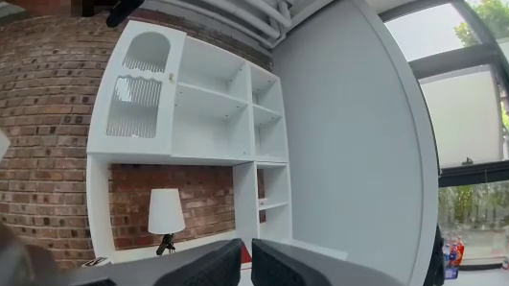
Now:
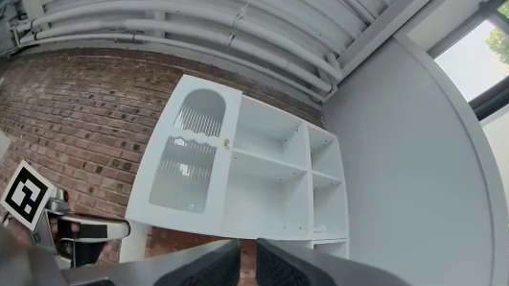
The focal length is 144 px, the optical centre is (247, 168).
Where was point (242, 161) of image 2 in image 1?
[187, 95]
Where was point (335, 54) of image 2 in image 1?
[288, 3]
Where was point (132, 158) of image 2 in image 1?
[83, 111]
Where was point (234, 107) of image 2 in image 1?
[178, 45]
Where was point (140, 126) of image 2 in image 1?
[87, 78]
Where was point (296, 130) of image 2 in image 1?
[240, 69]
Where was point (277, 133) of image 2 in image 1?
[223, 75]
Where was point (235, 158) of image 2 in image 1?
[180, 93]
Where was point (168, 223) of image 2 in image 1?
[125, 148]
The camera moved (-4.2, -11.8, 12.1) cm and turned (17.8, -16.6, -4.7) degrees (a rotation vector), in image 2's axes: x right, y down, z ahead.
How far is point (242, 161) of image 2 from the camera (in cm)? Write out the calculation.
Match in image 1: (187, 95)
Lens distortion: too large to triangulate
Depth ≈ 66.1 cm
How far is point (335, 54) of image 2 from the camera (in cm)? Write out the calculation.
Match in image 1: (288, 3)
Lens distortion: too large to triangulate
Depth ≈ 116.2 cm
